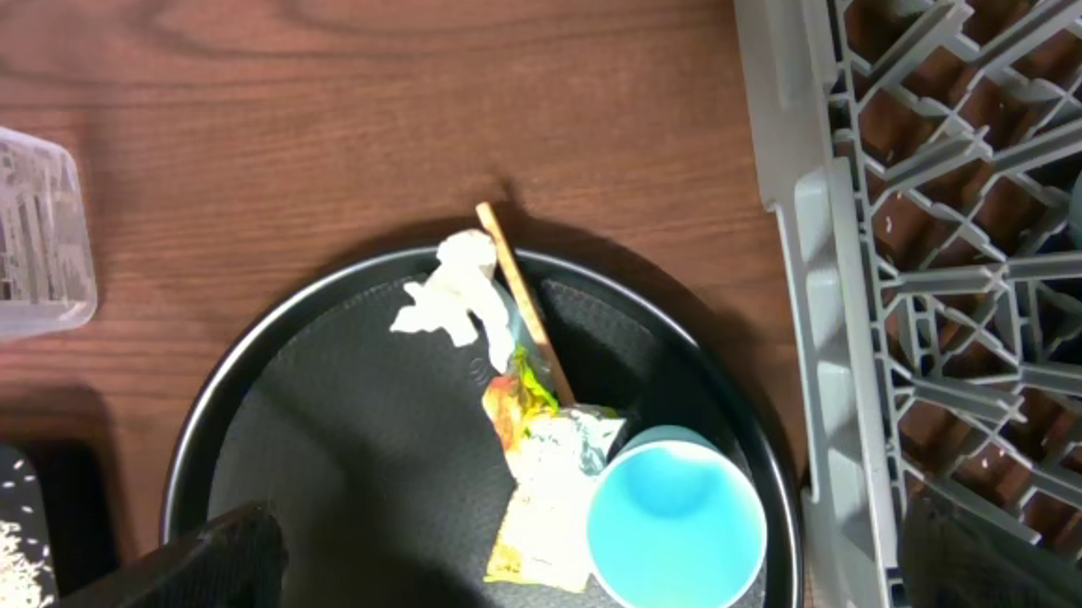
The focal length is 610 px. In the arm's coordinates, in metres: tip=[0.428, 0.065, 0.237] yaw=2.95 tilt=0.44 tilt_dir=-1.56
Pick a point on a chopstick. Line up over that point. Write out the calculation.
Chopstick: pixel (519, 291)
Spot straight below the gripper: (635, 391)
Offset right in the image ≈ -0.060 m
Offset up in the image ≈ 0.053 m
Image right, in the arm's axes = (cos(yaw), sin(yaw)) = (cos(2.95), sin(2.95)) = (-0.982, 0.190)
Image up, in the arm's axes = (-sin(yaw), cos(yaw)) = (-0.190, -0.982)
Move = offset right × image right + offset up × image up = -0.060 × (-0.982, 0.190) + 0.053 × (-0.190, -0.982) = (0.049, -0.063) m
Target = tip + move = (0.428, 0.065) + (0.049, -0.063) = (0.477, 0.002) m
Distance to move = √(0.049² + (-0.063)²) = 0.080 m
Lined up already (within 0.02 m)? 0.080 ≥ 0.02, so no
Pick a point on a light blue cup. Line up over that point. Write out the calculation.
Light blue cup: pixel (678, 523)
Spot straight below the gripper: (635, 391)
Offset right in the image ≈ 0.023 m
Offset up in the image ≈ -0.068 m
Image right, in the arm's axes = (cos(yaw), sin(yaw)) = (cos(2.95), sin(2.95)) = (-0.982, 0.190)
Image up, in the arm's axes = (-sin(yaw), cos(yaw)) = (-0.190, -0.982)
Move = offset right × image right + offset up × image up = 0.023 × (-0.982, 0.190) + (-0.068) × (-0.190, -0.982) = (-0.010, 0.071) m
Target = tip + move = (0.428, 0.065) + (-0.010, 0.071) = (0.418, 0.136) m
Distance to move = √((-0.010)² + 0.071²) = 0.072 m
Lined up already (within 0.02 m)? 0.072 ≥ 0.02, so no
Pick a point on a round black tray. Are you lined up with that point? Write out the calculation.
Round black tray: pixel (338, 429)
Spot straight below the gripper: (635, 391)
Offset right in the image ≈ -0.173 m
Offset up in the image ≈ -0.026 m
Image right, in the arm's axes = (cos(yaw), sin(yaw)) = (cos(2.95), sin(2.95)) = (-0.982, 0.190)
Image up, in the arm's axes = (-sin(yaw), cos(yaw)) = (-0.190, -0.982)
Move = offset right × image right + offset up × image up = -0.173 × (-0.982, 0.190) + (-0.026) × (-0.190, -0.982) = (0.175, -0.007) m
Target = tip + move = (0.428, 0.065) + (0.175, -0.007) = (0.603, 0.058) m
Distance to move = √(0.175² + (-0.007)²) = 0.175 m
Lined up (within 0.02 m)? 0.175 ≥ 0.02, so no
